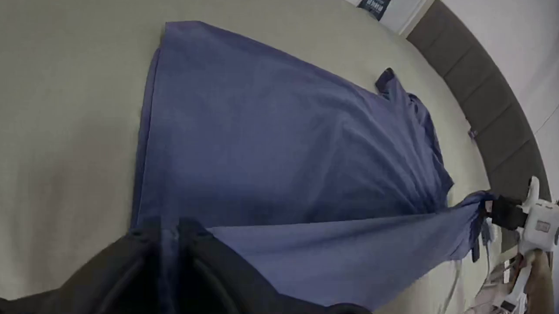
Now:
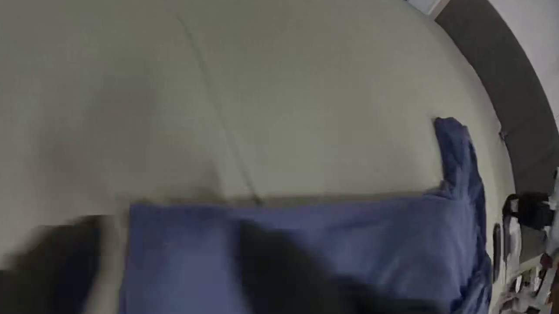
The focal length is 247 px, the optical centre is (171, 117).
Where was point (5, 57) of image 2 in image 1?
[48, 27]
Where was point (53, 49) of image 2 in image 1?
[87, 26]
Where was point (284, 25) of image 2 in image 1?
[257, 26]
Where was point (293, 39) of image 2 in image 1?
[262, 36]
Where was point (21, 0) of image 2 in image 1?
out of view
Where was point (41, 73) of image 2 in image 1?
[79, 39]
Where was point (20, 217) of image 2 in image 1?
[61, 126]
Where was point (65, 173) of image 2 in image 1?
[98, 98]
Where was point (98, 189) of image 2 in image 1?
[122, 109]
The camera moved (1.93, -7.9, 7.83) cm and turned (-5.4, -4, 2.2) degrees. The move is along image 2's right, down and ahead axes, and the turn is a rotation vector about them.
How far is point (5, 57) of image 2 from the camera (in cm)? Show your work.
In image 1: (48, 27)
Lens distortion: too large to triangulate
Estimated depth ≈ 20.7 cm
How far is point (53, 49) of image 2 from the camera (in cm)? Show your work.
In image 1: (87, 26)
Lens distortion: too large to triangulate
Estimated depth ≈ 21.8 cm
